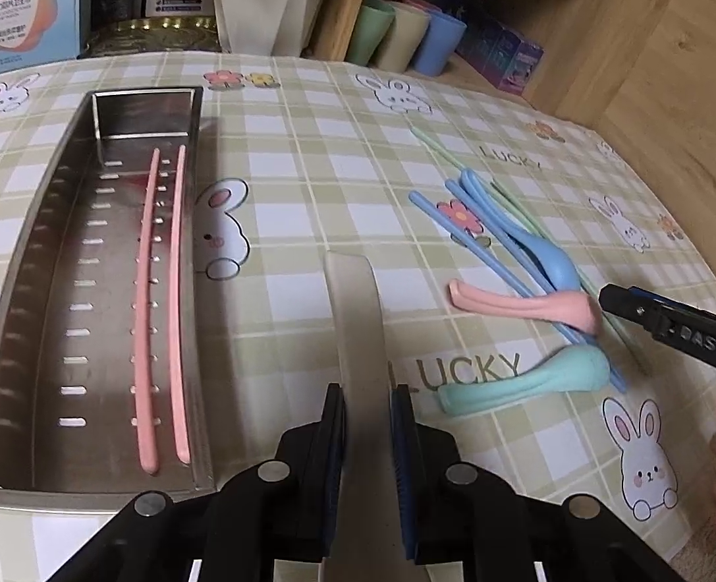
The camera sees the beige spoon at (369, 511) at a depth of 107 mm.
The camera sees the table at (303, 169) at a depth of 298 mm.
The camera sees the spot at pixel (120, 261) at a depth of 202 mm.
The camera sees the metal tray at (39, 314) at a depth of 161 mm.
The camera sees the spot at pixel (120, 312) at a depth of 184 mm.
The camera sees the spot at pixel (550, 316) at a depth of 260 mm.
